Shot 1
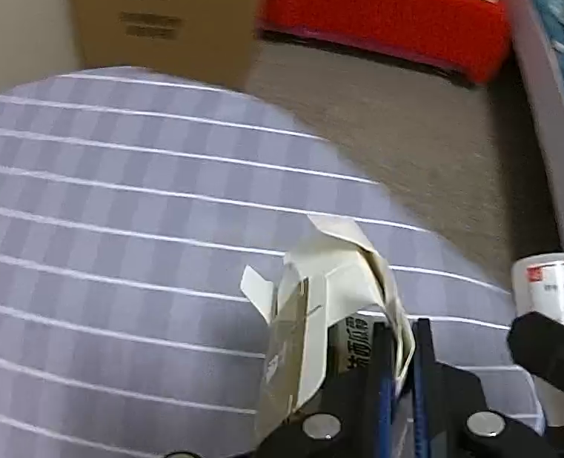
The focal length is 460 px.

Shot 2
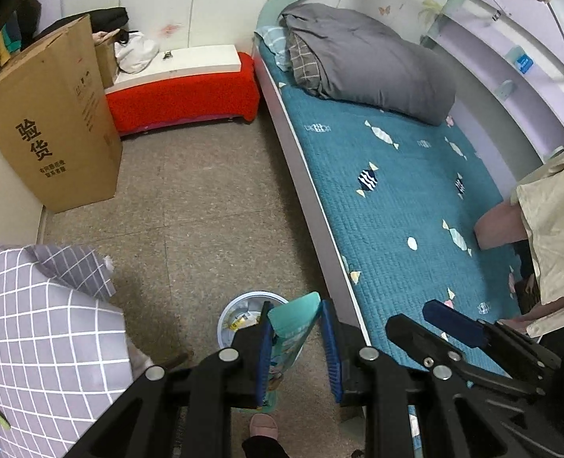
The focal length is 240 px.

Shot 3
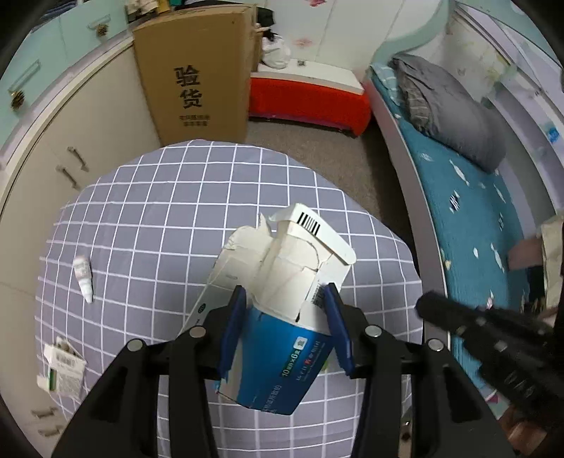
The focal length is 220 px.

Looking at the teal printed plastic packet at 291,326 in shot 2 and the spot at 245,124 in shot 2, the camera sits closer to the teal printed plastic packet at 291,326 in shot 2.
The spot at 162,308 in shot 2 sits 32.6 inches from the camera.
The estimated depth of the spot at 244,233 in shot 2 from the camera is 40.8 inches.
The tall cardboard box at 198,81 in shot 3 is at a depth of 25.8 inches.
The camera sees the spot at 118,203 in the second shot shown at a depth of 38.1 inches.
